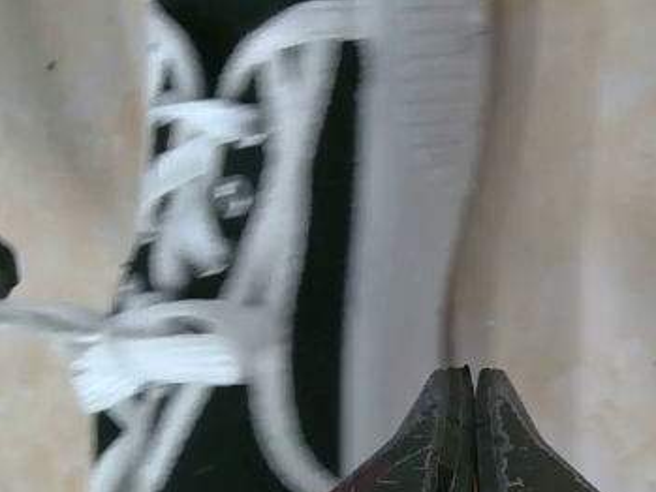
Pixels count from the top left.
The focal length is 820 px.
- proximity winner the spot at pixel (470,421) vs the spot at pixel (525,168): The spot at pixel (470,421).
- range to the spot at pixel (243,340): 17.6 centimeters.
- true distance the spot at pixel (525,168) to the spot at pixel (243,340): 7.8 centimeters.
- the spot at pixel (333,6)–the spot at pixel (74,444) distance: 25.3 centimeters.
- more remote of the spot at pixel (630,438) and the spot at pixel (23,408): The spot at pixel (23,408).
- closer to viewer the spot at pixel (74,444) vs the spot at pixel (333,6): The spot at pixel (333,6).
